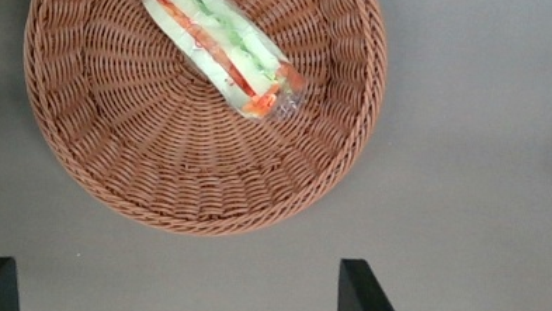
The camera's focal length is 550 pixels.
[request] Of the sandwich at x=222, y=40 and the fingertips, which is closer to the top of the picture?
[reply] The sandwich at x=222, y=40.
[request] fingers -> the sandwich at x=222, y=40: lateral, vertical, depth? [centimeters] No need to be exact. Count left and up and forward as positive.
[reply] (-1, 5, 24)
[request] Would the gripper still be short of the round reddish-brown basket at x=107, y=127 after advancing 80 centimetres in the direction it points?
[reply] No.
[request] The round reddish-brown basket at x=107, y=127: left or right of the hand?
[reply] left
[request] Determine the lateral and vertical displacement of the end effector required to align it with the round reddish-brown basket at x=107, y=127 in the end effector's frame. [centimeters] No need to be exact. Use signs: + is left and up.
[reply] (9, -4)
